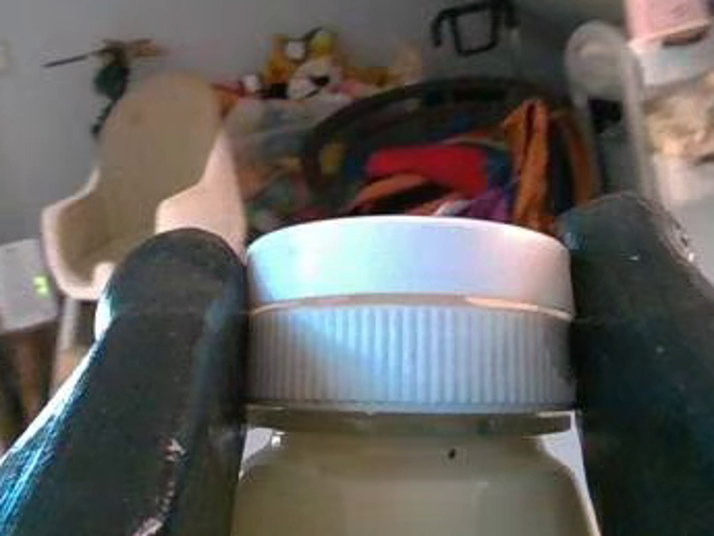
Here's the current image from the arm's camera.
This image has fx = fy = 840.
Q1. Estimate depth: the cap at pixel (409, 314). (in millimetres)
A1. ~81 millimetres.

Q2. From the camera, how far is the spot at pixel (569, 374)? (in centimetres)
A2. ~9 centimetres.

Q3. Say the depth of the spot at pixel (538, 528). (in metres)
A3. ~0.08 metres.

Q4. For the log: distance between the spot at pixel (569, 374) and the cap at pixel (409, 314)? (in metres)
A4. ~0.02 metres.

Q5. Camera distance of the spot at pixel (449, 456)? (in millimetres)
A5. ~83 millimetres.

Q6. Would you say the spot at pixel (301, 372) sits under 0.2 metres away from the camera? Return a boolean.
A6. True

